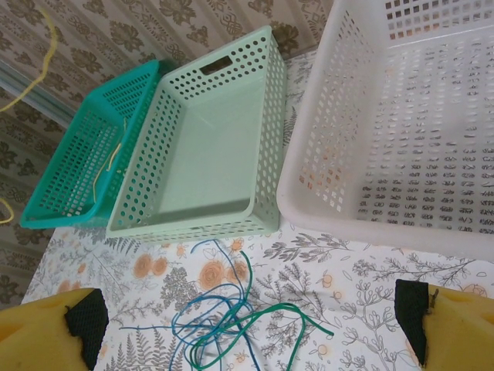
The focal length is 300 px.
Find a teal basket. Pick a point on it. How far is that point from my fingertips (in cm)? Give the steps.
Where the fingertips would meet: at (253, 300), depth ≈ 9.3 cm
Teal basket: at (110, 116), depth ≈ 74.5 cm
Ahead = object depth - fingertip depth = 74.5 - 9.3 = 65.2 cm
Right of the fingertips ≈ -34.6 cm
Down from the fingertips ≈ -20.7 cm
Distance = √(ahead² + right² + down²) = √(65.2² + (-34.6)² + (-20.7)²) = 76.7 cm
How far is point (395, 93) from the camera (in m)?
0.39
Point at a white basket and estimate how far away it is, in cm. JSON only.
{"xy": [391, 148], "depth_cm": 35.5}
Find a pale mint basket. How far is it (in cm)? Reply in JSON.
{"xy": [203, 173], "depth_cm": 51.7}
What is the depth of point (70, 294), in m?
0.09
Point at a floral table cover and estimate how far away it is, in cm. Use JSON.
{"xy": [340, 281], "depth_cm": 31.9}
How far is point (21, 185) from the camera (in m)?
0.74
